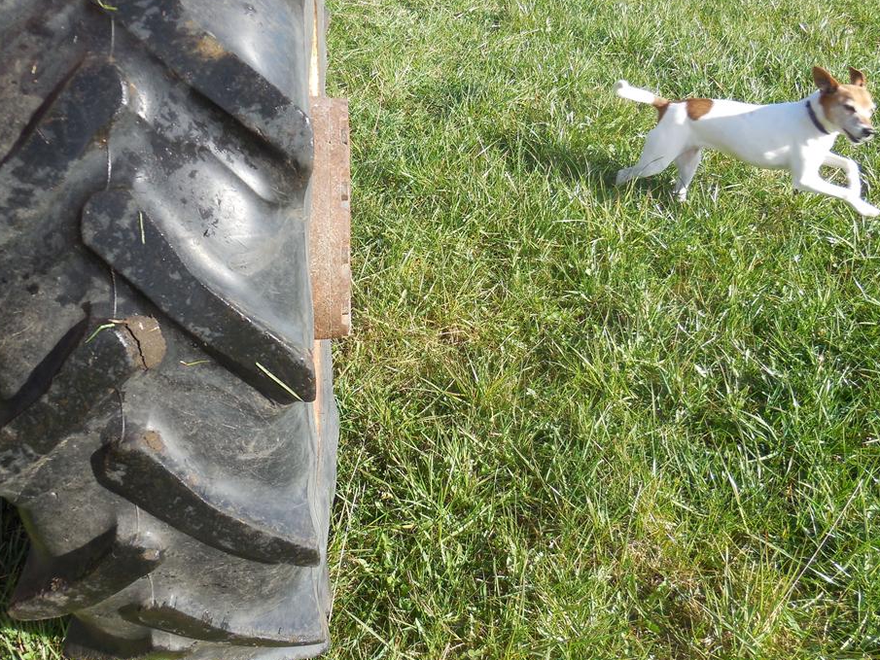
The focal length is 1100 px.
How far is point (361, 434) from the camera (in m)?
1.64
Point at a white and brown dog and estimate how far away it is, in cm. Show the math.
Location: (763, 135)
Opposite edges: (650, 135), (872, 135)
Size in the image = 872 - 650 = 222 px
True size ≈ 42.7 cm
Depth = focal length * true size / size in the image = 1100 * 42.7 / 222 = 211.6 cm
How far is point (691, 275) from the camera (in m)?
1.94
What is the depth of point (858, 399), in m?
1.69
